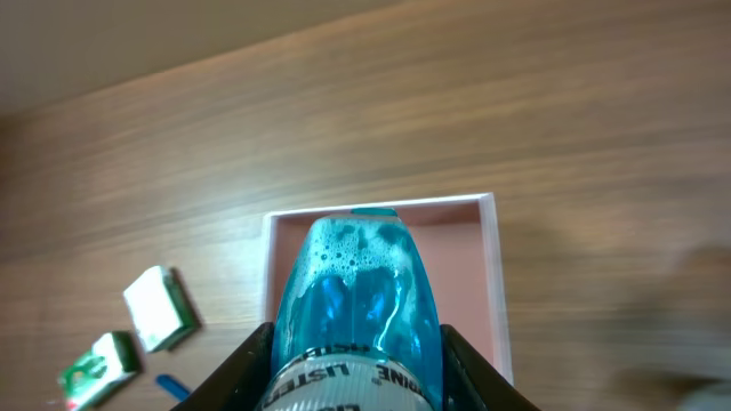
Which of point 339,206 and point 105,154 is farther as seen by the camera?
point 105,154

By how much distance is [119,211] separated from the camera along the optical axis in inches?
20.67

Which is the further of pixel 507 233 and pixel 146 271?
pixel 146 271

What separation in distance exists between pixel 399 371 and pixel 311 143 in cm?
41.0

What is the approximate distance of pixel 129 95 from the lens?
0.58 metres

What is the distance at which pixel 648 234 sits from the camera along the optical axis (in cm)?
32.2

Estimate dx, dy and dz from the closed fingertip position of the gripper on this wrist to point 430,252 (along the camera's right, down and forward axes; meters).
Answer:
(0.069, 0.014, 0.279)

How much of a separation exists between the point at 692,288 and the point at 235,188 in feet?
1.55

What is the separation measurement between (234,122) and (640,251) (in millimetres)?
478

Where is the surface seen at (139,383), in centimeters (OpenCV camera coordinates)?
(-26.7, 21.5, 44.0)

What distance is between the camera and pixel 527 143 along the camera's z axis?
375 mm

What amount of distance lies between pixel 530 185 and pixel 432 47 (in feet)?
0.66

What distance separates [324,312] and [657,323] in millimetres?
350

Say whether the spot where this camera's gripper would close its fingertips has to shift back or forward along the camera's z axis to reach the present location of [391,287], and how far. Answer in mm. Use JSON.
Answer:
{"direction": "back", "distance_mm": 19}

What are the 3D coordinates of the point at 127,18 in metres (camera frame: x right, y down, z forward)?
(-0.298, -0.235, 0.465)

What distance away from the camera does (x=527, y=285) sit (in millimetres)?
341

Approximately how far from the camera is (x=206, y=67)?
54.6cm

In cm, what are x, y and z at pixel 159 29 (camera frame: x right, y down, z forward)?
(-26.8, -23.2, 48.6)

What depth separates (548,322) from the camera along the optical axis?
0.33m

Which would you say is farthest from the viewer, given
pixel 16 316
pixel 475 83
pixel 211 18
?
pixel 16 316

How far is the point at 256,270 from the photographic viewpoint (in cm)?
43.2

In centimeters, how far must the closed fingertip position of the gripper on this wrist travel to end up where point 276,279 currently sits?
24.9

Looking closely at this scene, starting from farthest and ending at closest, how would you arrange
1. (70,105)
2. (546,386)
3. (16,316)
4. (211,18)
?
(70,105) → (16,316) → (211,18) → (546,386)

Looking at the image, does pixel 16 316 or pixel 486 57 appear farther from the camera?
pixel 16 316

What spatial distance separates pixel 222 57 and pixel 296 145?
20.5 cm

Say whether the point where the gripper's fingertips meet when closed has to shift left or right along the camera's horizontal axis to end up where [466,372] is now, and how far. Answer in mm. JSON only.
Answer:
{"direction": "right", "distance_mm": 19}

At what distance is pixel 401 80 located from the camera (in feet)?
1.44
